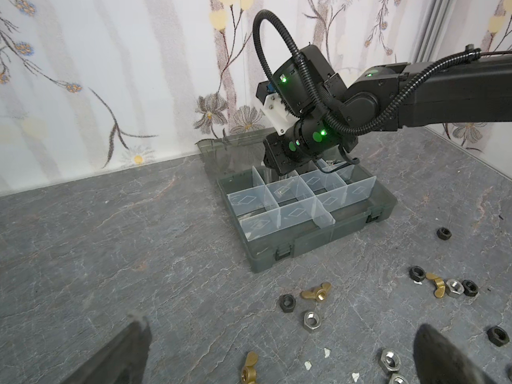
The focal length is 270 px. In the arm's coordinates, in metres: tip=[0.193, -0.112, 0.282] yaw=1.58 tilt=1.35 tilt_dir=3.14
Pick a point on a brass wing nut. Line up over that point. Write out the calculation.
Brass wing nut: at (253, 376)
Going straight down, the gripper lands: below the image
Offset right in the image ≈ -0.012 m
Offset up in the image ≈ 0.067 m
Image right, in the arm's axes = (cos(yaw), sin(yaw)) = (cos(1.58), sin(1.58)) = (-0.009, 1.000)
Image up, in the arm's axes = (-sin(yaw), cos(yaw)) = (-1.000, -0.009)
Move = offset right * image right + offset up * image up = -0.012 * (-0.009, 1.000) + 0.067 * (-1.000, -0.009) = (-0.067, -0.013) m
Goal = tip + move = (0.193, -0.112) + (-0.067, -0.013) = (0.126, -0.125) m
Length of the move = sqrt((-0.067)^2 + (-0.013)^2) = 0.068 m
Lined up already (within 0.02 m)? 0.068 >= 0.02, so no
